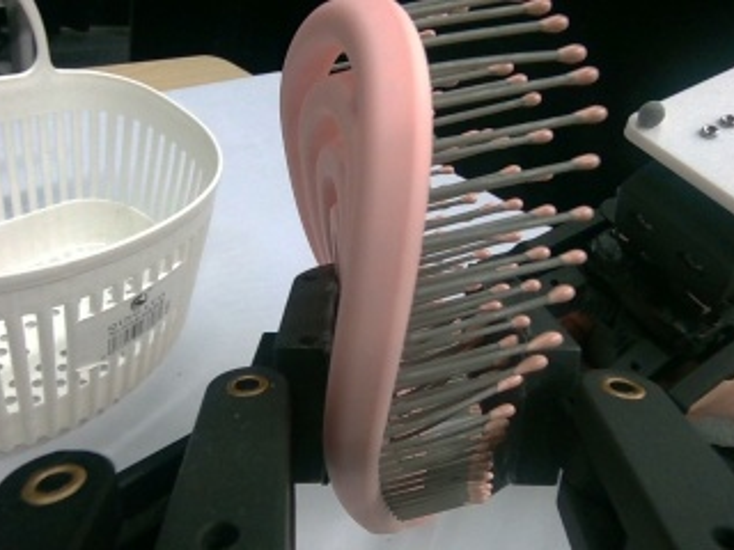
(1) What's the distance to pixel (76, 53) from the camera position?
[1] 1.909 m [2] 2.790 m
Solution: [1] 1.909 m
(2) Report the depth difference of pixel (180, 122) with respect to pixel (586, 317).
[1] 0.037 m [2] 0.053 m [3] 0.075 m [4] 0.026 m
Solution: [2] 0.053 m
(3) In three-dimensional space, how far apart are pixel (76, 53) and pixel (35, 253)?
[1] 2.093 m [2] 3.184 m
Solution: [1] 2.093 m
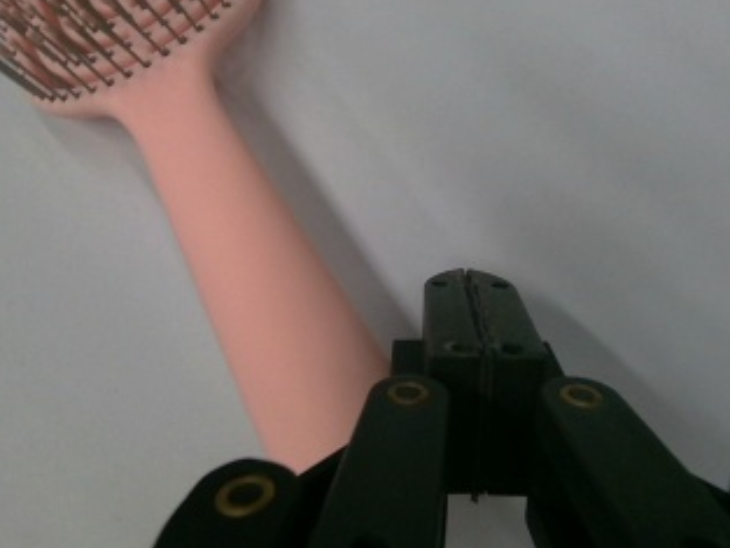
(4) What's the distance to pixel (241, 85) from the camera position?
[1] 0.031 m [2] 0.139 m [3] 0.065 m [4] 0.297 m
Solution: [2] 0.139 m
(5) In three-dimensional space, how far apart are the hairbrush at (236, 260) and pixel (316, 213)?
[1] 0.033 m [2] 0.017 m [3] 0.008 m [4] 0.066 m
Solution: [1] 0.033 m
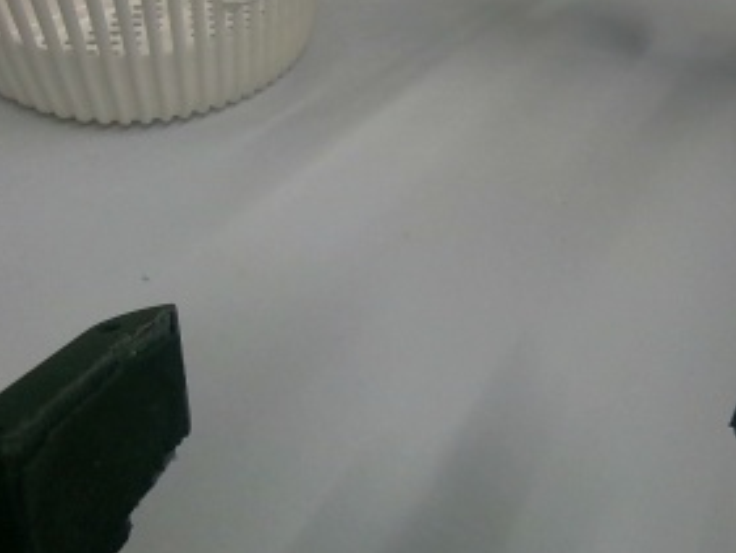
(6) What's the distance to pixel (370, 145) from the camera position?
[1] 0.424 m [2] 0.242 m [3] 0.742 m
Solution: [2] 0.242 m
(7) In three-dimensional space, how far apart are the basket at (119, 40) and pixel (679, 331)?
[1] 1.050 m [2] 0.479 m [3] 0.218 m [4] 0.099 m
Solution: [3] 0.218 m
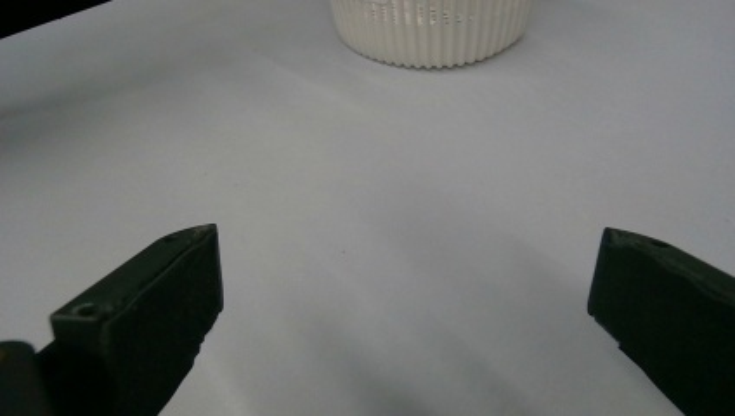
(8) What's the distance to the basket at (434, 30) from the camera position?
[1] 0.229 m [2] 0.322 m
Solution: [1] 0.229 m
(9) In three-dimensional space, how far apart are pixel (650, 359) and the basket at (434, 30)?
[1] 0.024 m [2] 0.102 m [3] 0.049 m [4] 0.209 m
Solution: [4] 0.209 m
